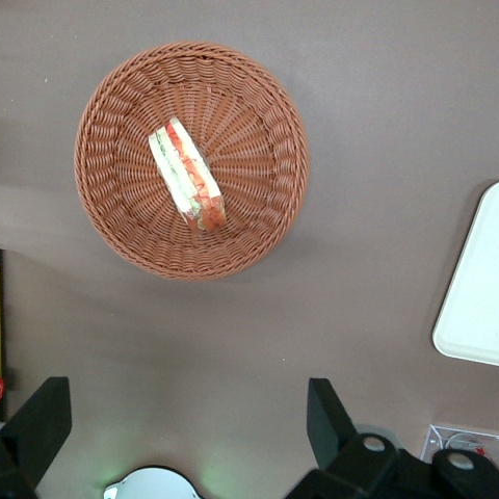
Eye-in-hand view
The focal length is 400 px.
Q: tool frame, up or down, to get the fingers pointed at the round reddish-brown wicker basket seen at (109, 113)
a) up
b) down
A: a) up
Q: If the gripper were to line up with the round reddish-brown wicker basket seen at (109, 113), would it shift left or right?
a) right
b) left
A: b) left
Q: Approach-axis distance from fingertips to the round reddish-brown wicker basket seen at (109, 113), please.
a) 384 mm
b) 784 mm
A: a) 384 mm
